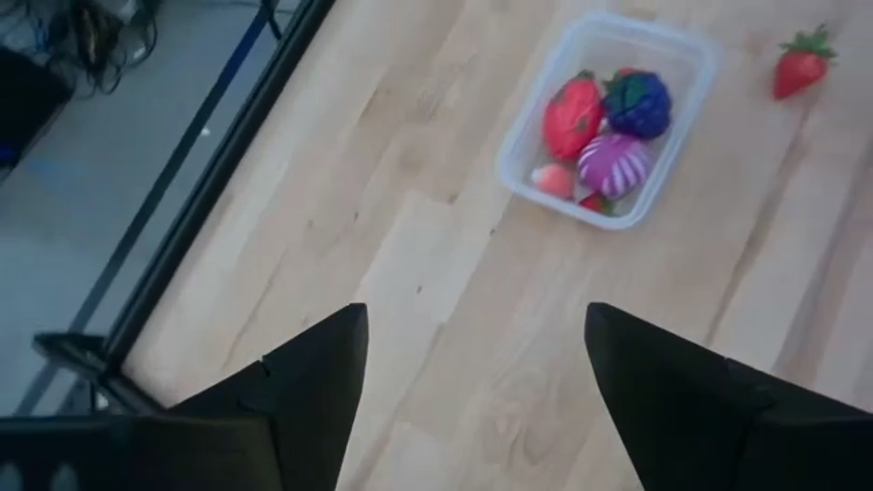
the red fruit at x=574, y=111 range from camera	35.6 cm
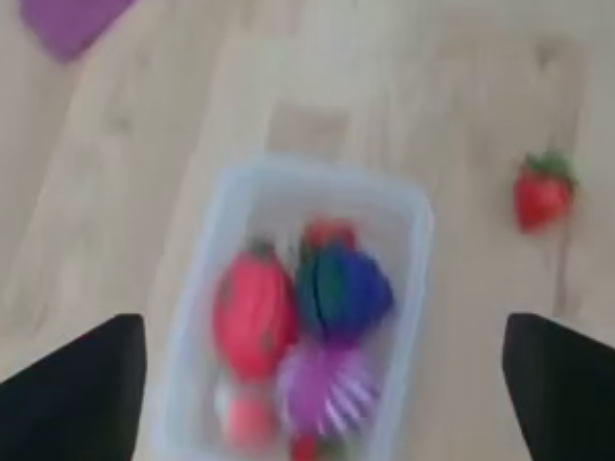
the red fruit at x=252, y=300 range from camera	35.3 cm
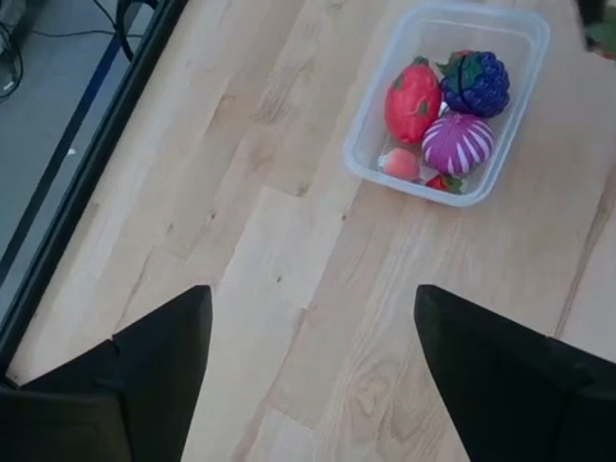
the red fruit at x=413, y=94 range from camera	34.7 cm
